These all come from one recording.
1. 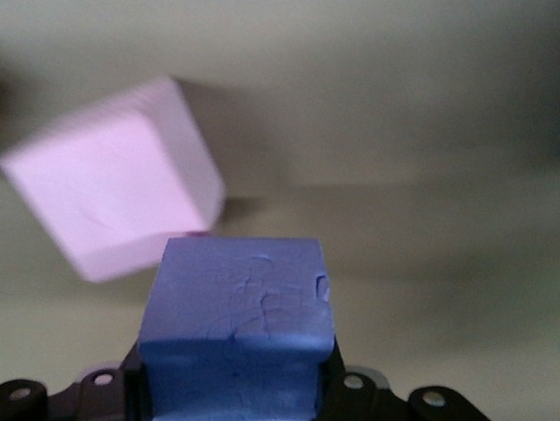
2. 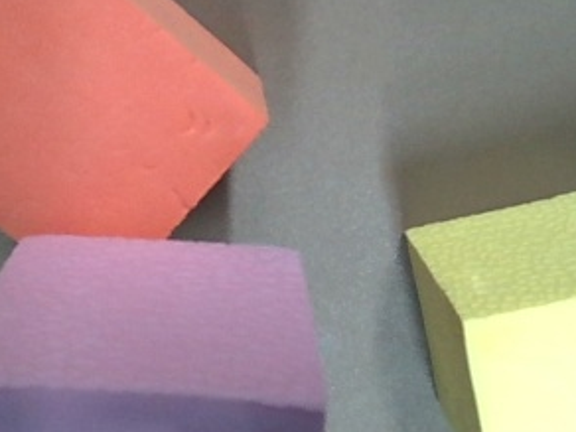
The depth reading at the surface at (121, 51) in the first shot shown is 0.20 m.
